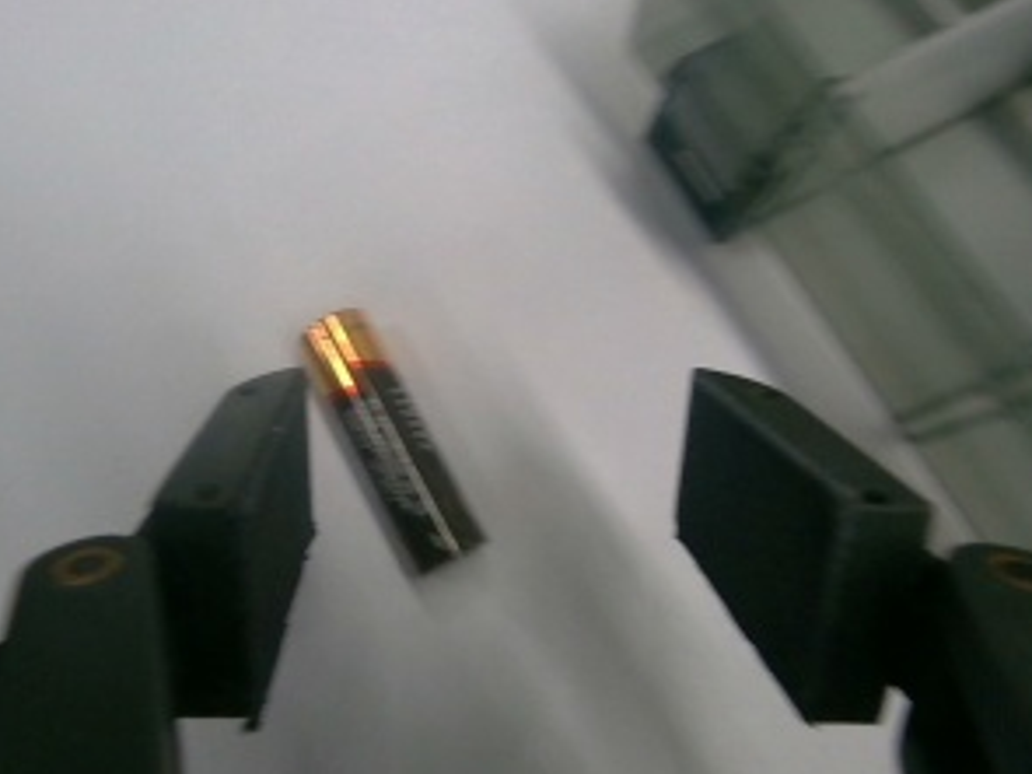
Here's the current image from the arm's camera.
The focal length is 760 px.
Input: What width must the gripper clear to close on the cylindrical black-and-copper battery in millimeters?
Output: Roughly 13 millimeters.
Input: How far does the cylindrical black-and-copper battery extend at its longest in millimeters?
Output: Roughly 49 millimeters.
